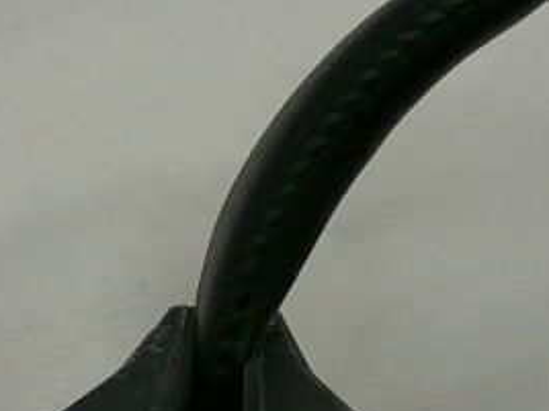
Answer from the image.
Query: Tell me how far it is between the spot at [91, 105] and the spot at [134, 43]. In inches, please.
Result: 2.1in
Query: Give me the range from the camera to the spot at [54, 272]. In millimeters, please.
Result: 430mm
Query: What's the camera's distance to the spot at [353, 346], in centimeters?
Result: 45.6cm
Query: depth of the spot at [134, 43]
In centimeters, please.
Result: 50.0cm
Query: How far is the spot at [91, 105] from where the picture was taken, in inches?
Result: 18.7in
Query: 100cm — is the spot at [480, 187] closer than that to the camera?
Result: Yes
